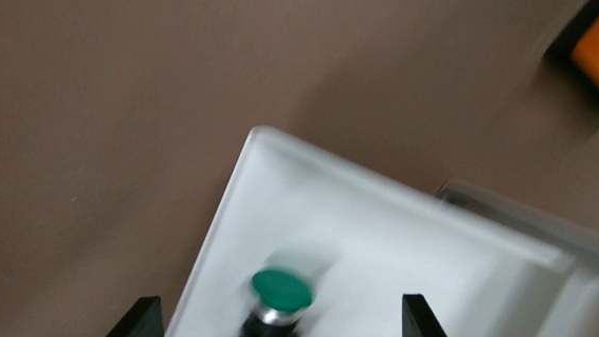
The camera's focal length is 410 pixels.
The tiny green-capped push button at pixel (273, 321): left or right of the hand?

Left

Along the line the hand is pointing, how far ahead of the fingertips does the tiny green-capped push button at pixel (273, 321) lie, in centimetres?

12.6 centimetres

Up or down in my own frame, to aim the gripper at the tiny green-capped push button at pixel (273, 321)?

Down

